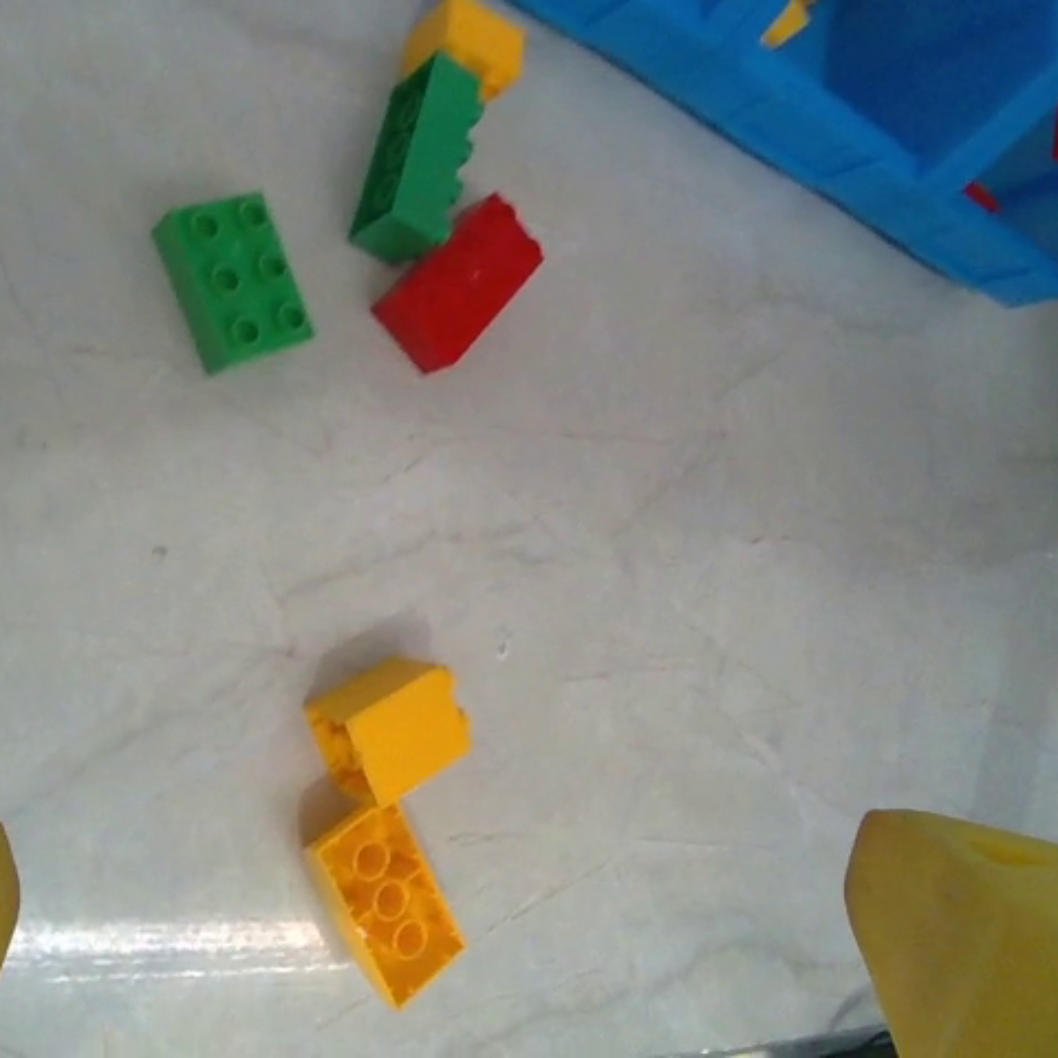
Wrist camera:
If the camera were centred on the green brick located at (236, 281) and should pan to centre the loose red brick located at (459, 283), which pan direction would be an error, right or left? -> Left.
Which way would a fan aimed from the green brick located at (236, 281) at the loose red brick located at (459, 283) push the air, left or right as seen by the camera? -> Right.
